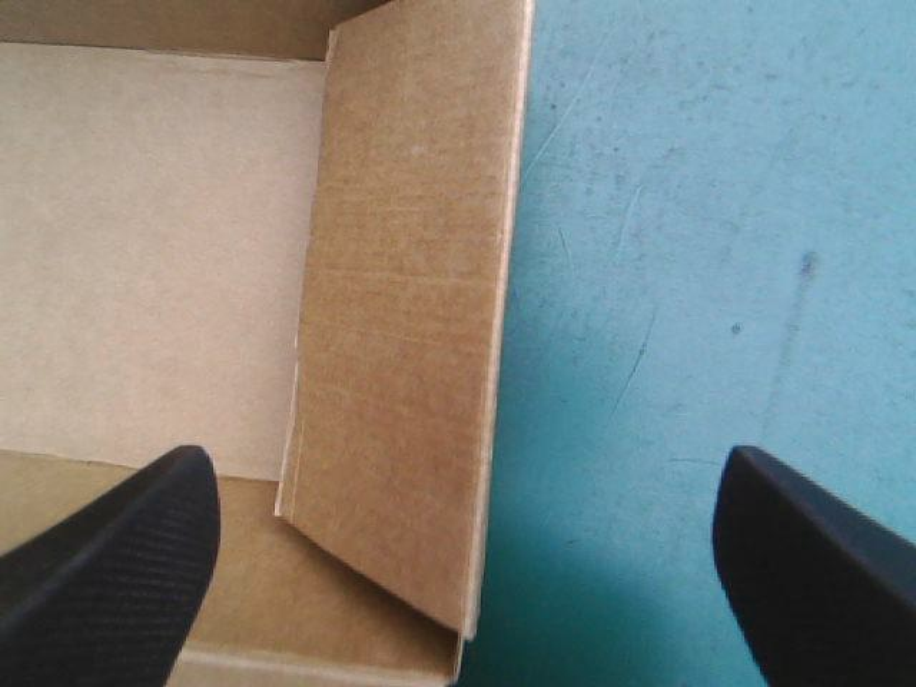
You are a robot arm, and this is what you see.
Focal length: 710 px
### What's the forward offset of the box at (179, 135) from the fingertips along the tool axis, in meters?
0.210

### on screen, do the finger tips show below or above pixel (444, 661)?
above

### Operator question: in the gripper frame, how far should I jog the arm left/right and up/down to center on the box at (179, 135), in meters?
0.121 to the left; 0.035 up

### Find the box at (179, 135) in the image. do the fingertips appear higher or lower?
lower

